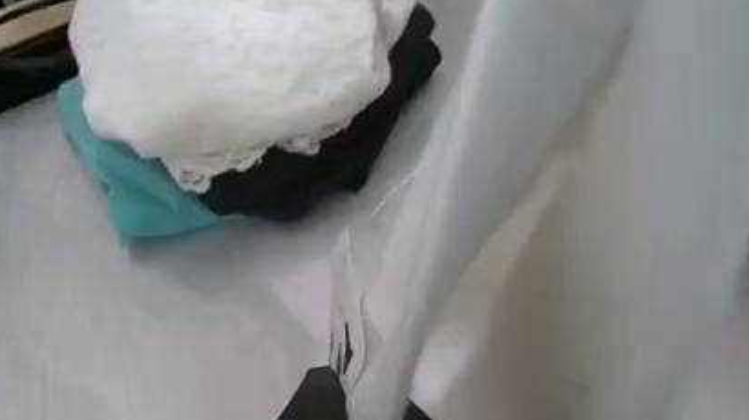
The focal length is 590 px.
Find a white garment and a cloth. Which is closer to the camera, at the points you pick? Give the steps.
White garment: at (232, 59), depth ≈ 41.3 cm
Cloth: at (156, 210), depth ≈ 46.7 cm
Comparison: 41.3 < 46.7
Answer: white garment
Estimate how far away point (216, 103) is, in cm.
40.5
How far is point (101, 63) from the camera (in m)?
0.44
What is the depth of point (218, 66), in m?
0.41
